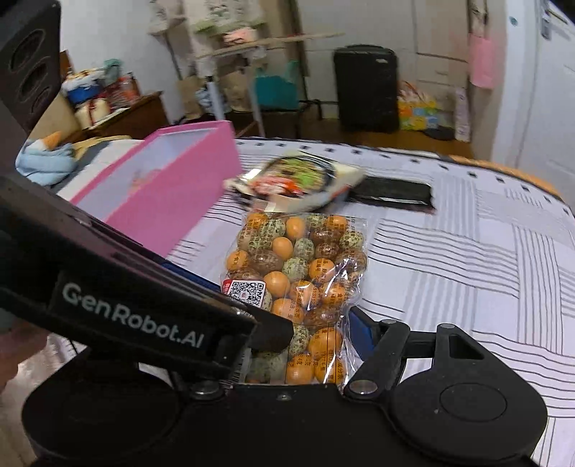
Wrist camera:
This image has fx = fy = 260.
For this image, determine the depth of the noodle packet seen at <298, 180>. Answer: 31.9 cm
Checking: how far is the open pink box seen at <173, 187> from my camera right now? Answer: 34.2 cm
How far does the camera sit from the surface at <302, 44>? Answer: 129.4 cm
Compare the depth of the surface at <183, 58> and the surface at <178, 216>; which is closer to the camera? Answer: the surface at <178, 216>
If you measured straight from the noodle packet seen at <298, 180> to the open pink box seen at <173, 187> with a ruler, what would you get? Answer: 17.2 cm
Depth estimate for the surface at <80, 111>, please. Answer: 97.0 cm
